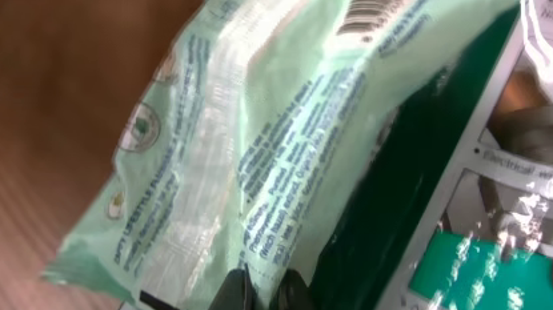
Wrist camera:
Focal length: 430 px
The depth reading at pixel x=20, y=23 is 22.5 cm.
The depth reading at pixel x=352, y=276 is 12.8 cm.
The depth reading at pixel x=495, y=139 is 12.8 cm.
